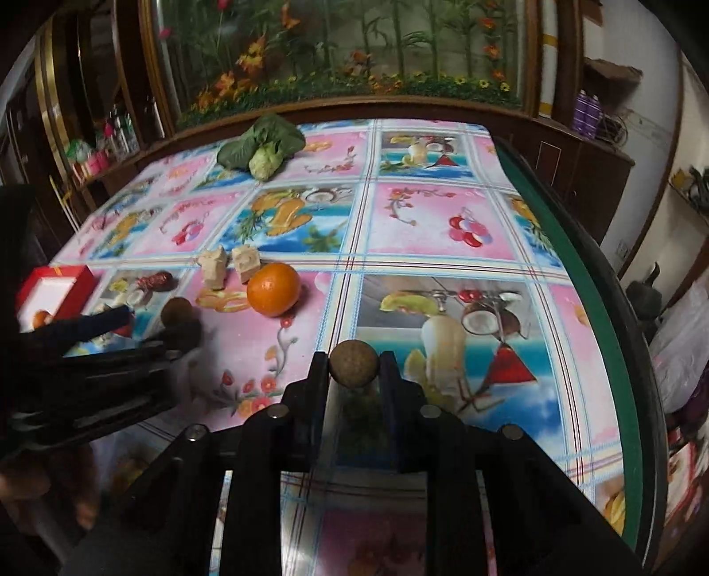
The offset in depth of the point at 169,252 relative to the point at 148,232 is -42 millimeters.
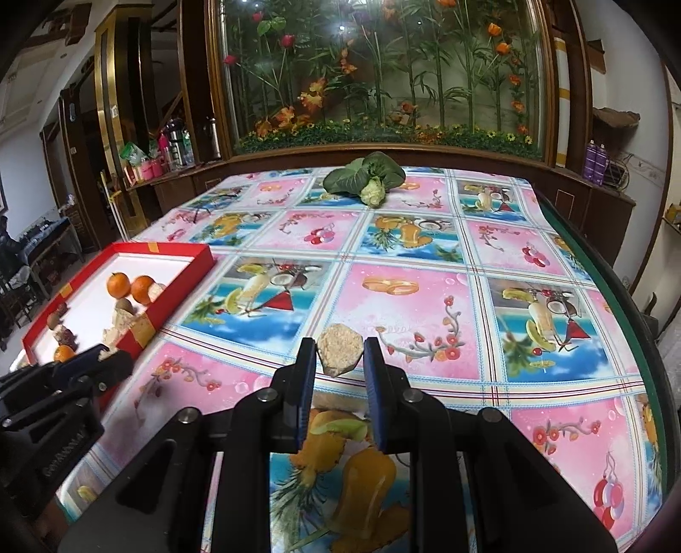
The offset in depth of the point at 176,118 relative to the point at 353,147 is 259 millimeters.
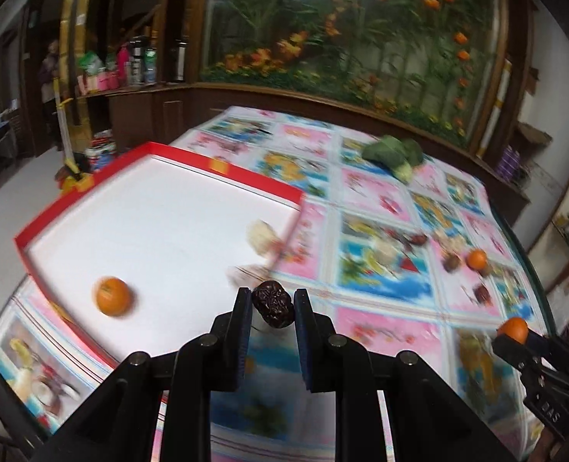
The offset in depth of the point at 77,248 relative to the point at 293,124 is -363 millimeters.
